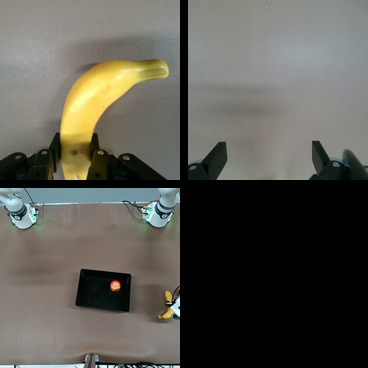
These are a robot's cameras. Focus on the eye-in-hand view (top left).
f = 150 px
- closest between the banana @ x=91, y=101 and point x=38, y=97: banana @ x=91, y=101
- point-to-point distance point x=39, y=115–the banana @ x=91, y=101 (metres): 0.078
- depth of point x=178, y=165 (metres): 0.177
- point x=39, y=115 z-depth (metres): 0.170
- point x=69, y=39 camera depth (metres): 0.153
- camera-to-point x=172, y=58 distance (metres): 0.154
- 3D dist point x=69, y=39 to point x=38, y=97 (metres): 0.073
